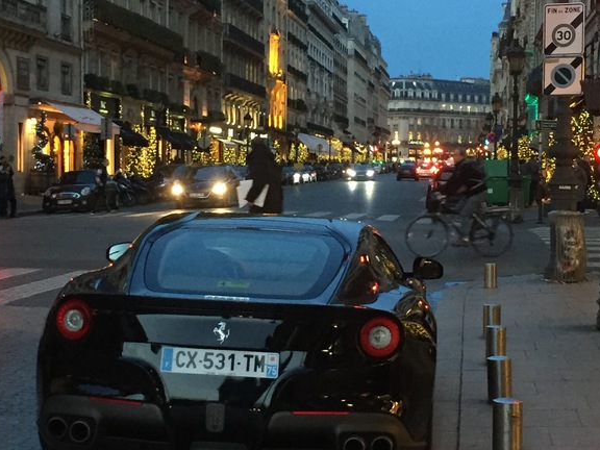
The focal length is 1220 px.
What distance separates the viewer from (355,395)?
5.23 metres

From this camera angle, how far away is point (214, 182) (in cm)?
3970

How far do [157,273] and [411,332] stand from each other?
122 centimetres

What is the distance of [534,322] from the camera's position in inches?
444

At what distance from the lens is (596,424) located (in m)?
6.83

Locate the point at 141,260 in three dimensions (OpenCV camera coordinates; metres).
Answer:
(-0.76, 0.17, 5.88)

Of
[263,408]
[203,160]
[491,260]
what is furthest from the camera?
[203,160]

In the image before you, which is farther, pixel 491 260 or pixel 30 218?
pixel 30 218

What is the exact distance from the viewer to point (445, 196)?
19.7 metres

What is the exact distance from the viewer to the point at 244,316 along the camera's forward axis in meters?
5.25

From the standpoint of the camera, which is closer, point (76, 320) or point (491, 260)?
point (76, 320)

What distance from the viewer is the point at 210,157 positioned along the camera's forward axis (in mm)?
73894

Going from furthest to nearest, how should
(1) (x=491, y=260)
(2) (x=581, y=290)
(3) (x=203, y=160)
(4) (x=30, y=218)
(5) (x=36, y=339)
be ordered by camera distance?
(3) (x=203, y=160) > (4) (x=30, y=218) > (1) (x=491, y=260) > (2) (x=581, y=290) > (5) (x=36, y=339)

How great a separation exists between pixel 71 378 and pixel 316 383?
108 centimetres

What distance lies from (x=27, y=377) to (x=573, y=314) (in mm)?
5685

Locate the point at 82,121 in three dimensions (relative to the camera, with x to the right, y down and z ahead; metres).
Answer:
(-8.75, -4.18, 49.19)

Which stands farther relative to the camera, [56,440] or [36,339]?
[36,339]

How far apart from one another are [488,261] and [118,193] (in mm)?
23731

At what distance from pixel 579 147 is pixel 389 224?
783 centimetres

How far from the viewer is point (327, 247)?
611cm

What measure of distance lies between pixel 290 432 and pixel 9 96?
41.1 meters

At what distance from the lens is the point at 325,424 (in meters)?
5.16

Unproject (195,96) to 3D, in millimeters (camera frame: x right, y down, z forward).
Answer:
(-6585, -8093, 76773)
